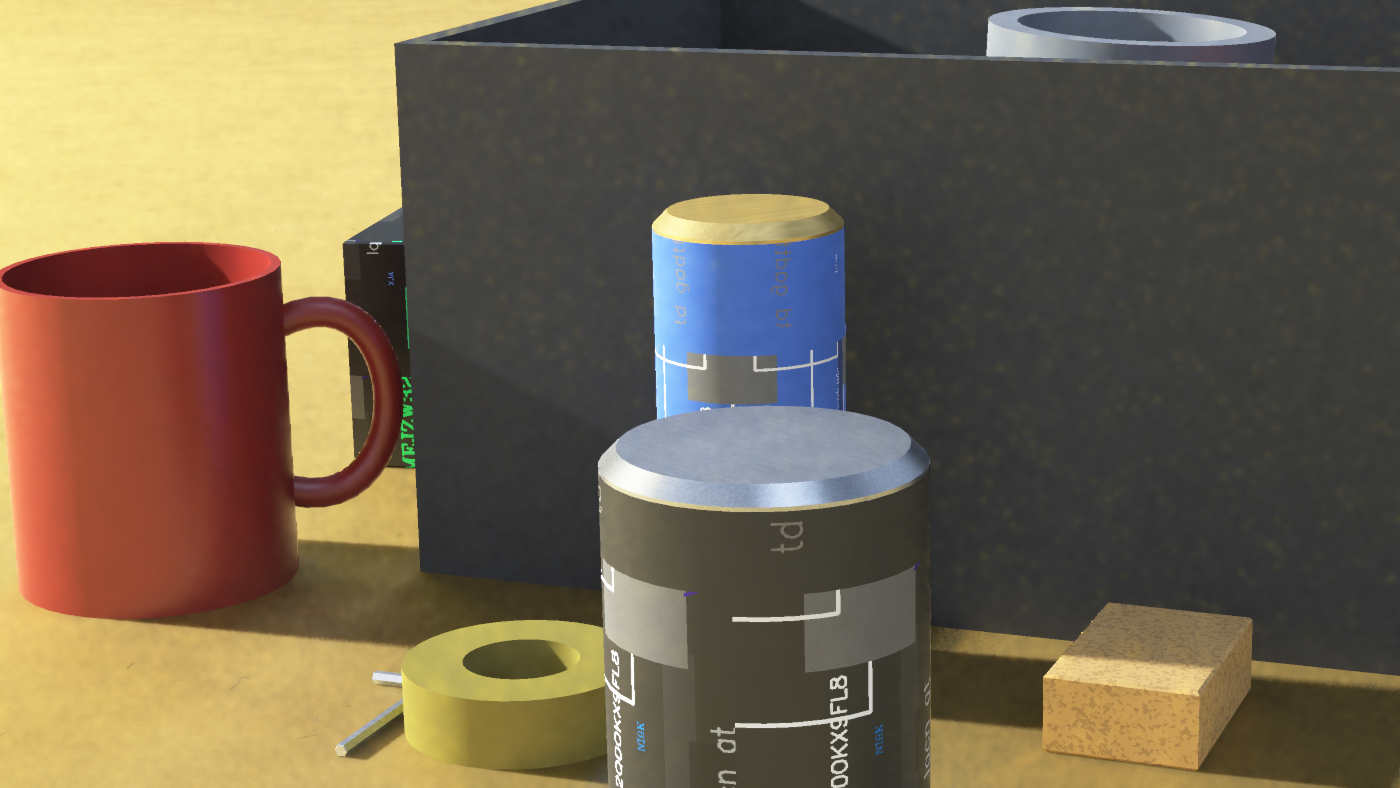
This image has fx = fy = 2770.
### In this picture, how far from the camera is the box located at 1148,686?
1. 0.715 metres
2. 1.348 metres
1

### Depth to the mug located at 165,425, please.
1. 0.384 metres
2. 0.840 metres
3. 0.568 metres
2

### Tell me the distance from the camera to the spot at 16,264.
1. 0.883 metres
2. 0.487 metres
1

